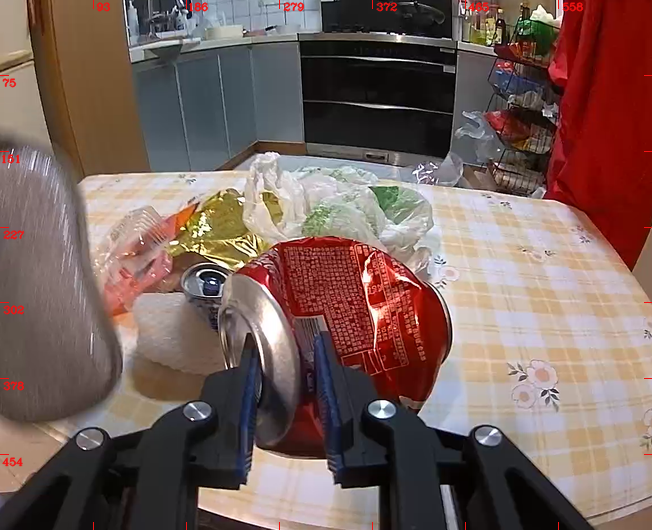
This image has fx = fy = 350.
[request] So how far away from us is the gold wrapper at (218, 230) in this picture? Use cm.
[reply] 36.3 cm, roughly.
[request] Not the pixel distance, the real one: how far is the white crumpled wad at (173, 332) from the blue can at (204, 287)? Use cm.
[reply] The distance is about 5.1 cm.
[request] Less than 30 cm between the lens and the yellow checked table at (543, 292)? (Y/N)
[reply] N
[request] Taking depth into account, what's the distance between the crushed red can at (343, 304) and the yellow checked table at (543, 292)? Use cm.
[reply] It comes to 38.5 cm.
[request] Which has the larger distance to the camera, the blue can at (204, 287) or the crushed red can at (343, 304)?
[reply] The blue can, by depth.
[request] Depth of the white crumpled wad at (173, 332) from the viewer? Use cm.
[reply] 28.6 cm or so.
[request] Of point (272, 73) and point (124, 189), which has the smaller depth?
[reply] Point (124, 189) is in front.
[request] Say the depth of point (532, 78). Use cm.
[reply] 105.9 cm.
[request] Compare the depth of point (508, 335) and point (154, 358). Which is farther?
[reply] Probably point (508, 335).
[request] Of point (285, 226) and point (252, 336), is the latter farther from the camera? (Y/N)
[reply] N
